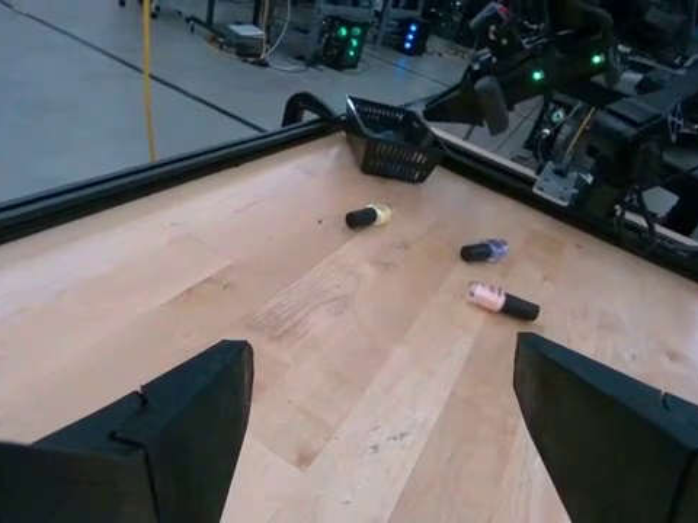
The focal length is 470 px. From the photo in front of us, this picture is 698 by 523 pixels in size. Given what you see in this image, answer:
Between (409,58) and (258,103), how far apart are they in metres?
3.25

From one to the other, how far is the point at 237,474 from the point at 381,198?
1.231ft

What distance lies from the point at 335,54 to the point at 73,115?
307.2 cm

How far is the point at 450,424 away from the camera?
0.969 ft

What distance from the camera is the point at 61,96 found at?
2.53 meters

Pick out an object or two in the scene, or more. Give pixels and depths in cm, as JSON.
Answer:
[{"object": "pink bottle", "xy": [500, 301], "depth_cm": 40.7}, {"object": "purple bottle", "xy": [483, 250], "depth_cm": 47.8}, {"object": "yellowish bottle", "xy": [368, 217], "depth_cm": 46.9}]

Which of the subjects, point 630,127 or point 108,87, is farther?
point 108,87

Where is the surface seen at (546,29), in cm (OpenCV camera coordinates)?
(20.6, -24.3, 49.7)

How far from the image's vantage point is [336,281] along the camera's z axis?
38.7cm

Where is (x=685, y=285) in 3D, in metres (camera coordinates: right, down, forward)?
(0.413, 0.029, 0.583)

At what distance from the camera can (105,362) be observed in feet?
0.85

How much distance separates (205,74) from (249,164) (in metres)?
3.40

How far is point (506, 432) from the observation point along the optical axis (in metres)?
0.30

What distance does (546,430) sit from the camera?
9.2 cm

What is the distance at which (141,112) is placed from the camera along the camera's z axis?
265.4 centimetres

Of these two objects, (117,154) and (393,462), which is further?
(117,154)

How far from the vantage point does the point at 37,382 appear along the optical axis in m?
0.24

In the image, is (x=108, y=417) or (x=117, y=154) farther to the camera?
(x=117, y=154)
